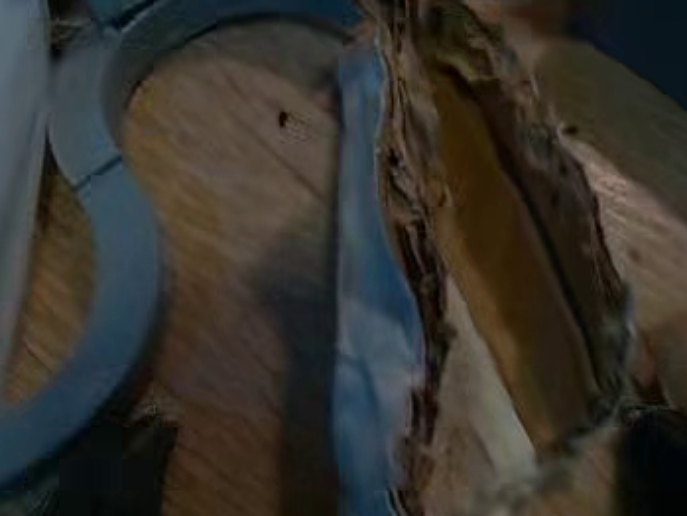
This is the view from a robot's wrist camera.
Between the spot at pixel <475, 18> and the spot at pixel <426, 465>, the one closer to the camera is the spot at pixel <426, 465>.
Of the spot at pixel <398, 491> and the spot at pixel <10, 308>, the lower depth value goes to the spot at pixel <398, 491>.
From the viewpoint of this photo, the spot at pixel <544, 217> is 118 millimeters away.
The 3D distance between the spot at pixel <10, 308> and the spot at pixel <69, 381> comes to 19 millimeters.
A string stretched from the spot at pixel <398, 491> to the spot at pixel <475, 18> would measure 89 millimeters.
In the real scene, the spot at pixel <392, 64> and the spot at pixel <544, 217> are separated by 31 millimeters, point to point.
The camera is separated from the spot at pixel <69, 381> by 113 millimeters.
